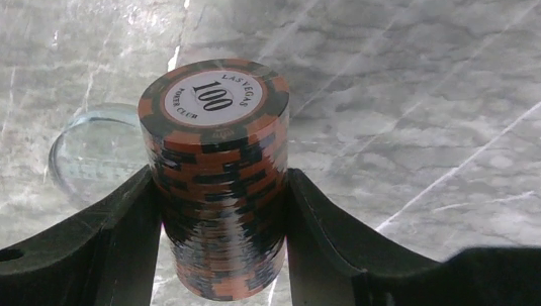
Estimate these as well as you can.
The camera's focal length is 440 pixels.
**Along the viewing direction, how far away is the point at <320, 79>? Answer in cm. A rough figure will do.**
Its depth is about 18 centimetres.

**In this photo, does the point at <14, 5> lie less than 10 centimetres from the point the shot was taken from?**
no

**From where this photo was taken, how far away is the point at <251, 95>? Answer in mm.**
Maybe 116 millimetres.

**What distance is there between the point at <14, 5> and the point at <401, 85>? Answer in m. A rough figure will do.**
It's about 0.16 metres.

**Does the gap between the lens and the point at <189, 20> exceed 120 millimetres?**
yes

